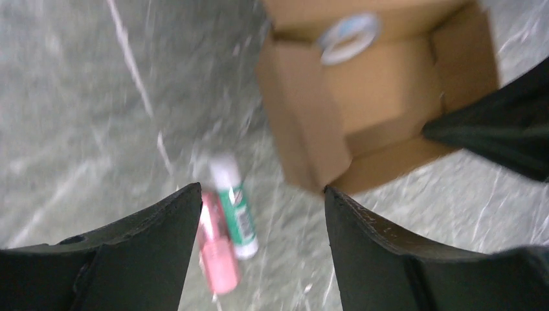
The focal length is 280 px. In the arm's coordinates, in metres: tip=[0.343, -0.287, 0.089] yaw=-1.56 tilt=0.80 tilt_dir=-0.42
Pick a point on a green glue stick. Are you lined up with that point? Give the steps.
Green glue stick: pixel (223, 166)
Spot straight below the gripper: (234, 168)
Offset right in the picture ~ -0.008 m
Offset up in the picture ~ 0.001 m
Picture right, in the arm's axes = (cos(yaw), sin(yaw)) = (cos(-1.56), sin(-1.56)) = (0.011, -1.000)
Picture up, in the arm's axes = (-sin(yaw), cos(yaw)) = (1.000, 0.011)
Move = offset right * picture right + offset up * picture up = -0.008 * (0.011, -1.000) + 0.001 * (1.000, 0.011) = (0.001, 0.008) m
Target = tip + move = (0.343, -0.287) + (0.001, 0.008) = (0.344, -0.279) m
Distance to move = sqrt(0.001**2 + 0.008**2) = 0.008 m
Lined up (within 0.02 m)? 0.008 < 0.02, so yes
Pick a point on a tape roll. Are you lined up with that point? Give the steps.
Tape roll: pixel (357, 28)
Spot straight below the gripper: (234, 168)
Offset right in the picture ~ 0.077 m
Offset up in the picture ~ 0.095 m
Picture right, in the arm's axes = (cos(yaw), sin(yaw)) = (cos(-1.56), sin(-1.56)) = (0.011, -1.000)
Picture up, in the arm's axes = (-sin(yaw), cos(yaw)) = (1.000, 0.011)
Move = offset right * picture right + offset up * picture up = 0.077 * (0.011, -1.000) + 0.095 * (1.000, 0.011) = (0.096, -0.076) m
Target = tip + move = (0.343, -0.287) + (0.096, -0.076) = (0.439, -0.363) m
Distance to move = sqrt(0.096**2 + (-0.076)**2) = 0.122 m
Lined up (within 0.02 m)? 0.122 >= 0.02, so no
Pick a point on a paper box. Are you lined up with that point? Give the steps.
Paper box: pixel (349, 109)
Spot straight below the gripper: (234, 168)
Offset right in the picture ~ 0.098 m
Offset up in the picture ~ 0.042 m
Picture right, in the arm's axes = (cos(yaw), sin(yaw)) = (cos(-1.56), sin(-1.56)) = (0.011, -1.000)
Picture up, in the arm's axes = (-sin(yaw), cos(yaw)) = (1.000, 0.011)
Move = offset right * picture right + offset up * picture up = 0.098 * (0.011, -1.000) + 0.042 * (1.000, 0.011) = (0.043, -0.098) m
Target = tip + move = (0.343, -0.287) + (0.043, -0.098) = (0.386, -0.385) m
Distance to move = sqrt(0.043**2 + (-0.098)**2) = 0.107 m
Lined up (within 0.02 m)? 0.107 >= 0.02, so no
